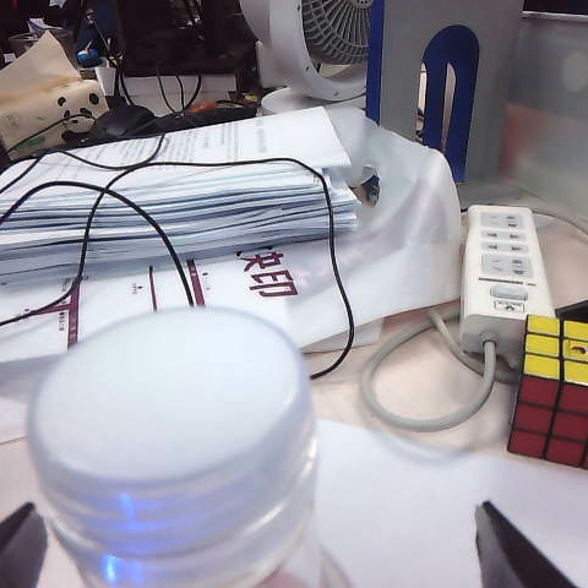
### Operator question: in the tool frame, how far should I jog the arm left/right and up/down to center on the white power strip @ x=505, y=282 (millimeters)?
138 millimeters right, 114 millimeters down

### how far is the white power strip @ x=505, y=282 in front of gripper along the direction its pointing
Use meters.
Approx. 0.273 meters

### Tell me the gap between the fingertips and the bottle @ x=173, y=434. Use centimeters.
Approx. 3.2 centimeters

